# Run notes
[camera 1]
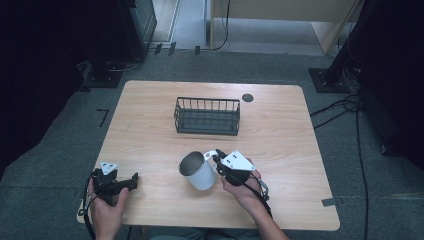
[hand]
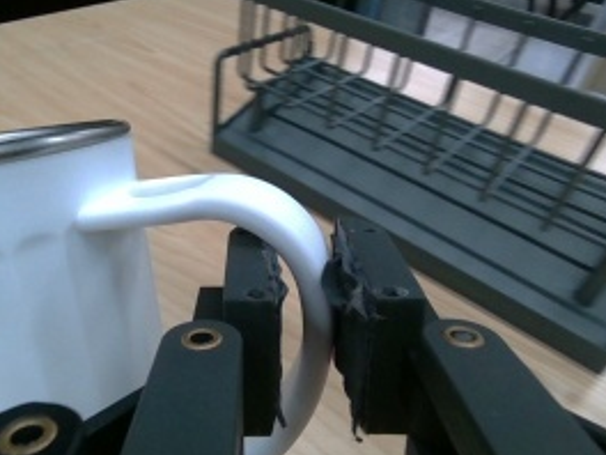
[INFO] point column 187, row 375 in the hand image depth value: 6.2 centimetres
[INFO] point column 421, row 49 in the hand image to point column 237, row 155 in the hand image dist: 12.7 centimetres
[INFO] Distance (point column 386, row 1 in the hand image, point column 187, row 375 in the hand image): 180.7 centimetres
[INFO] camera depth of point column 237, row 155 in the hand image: 29.2 centimetres
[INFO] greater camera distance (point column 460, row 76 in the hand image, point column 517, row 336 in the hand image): Point column 517, row 336 in the hand image
